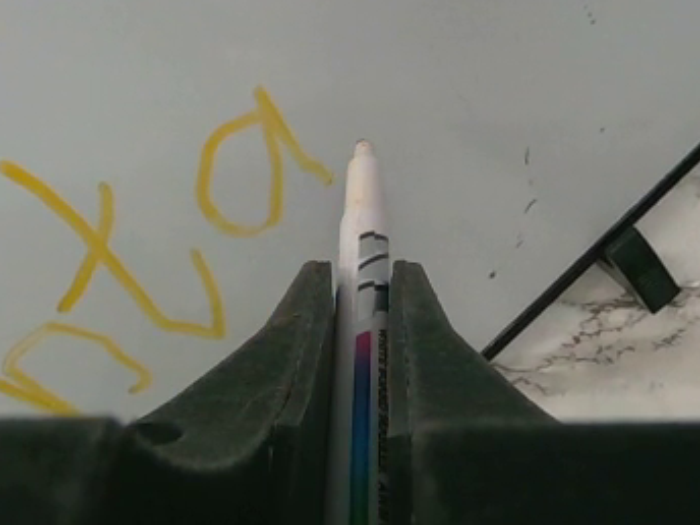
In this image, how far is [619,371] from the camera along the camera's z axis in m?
0.287

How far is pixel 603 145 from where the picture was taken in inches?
9.75

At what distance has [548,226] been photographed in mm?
257

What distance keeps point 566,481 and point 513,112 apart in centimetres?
20.7

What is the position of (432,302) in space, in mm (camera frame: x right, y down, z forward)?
(13, 6, 124)

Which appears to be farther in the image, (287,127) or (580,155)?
(580,155)

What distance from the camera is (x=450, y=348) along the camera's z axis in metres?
0.103

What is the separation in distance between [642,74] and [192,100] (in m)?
0.137

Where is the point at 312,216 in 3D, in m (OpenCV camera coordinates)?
(-0.010, -0.013, 0.227)

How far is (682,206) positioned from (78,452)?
285 mm

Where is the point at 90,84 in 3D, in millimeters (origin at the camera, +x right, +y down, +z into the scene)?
(-61, -42, 190)

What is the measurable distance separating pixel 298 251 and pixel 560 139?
0.286 ft

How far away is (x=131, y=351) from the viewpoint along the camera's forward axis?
0.231m

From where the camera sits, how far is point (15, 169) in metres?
0.194

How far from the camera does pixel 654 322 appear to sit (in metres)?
0.285

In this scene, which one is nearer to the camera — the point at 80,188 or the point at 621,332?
the point at 80,188

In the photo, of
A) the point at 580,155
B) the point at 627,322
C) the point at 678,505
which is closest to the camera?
the point at 678,505

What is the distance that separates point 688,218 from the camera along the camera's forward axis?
28.5cm

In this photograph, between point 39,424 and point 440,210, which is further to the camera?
point 440,210

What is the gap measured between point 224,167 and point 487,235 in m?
0.087

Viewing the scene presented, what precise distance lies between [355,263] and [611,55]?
0.435 ft

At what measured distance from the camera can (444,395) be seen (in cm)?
8.7

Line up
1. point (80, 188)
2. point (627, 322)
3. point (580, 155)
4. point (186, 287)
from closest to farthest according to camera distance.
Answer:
1. point (80, 188)
2. point (186, 287)
3. point (580, 155)
4. point (627, 322)
